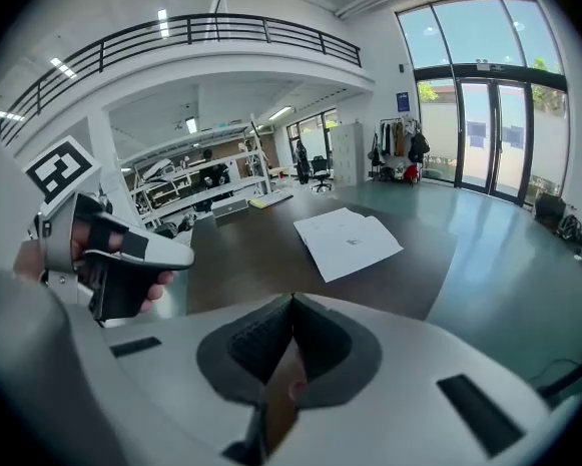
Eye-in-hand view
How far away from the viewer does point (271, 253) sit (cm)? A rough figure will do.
53

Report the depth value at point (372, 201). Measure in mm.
2516

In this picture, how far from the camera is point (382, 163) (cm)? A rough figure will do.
314

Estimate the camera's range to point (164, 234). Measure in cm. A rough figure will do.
175

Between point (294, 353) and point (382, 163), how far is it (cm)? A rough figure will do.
412

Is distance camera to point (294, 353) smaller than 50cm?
Yes.

